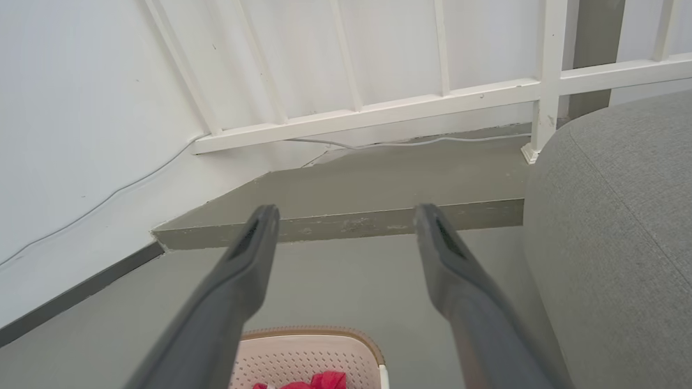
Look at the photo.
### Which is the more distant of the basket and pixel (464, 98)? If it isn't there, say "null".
Pixel (464, 98).

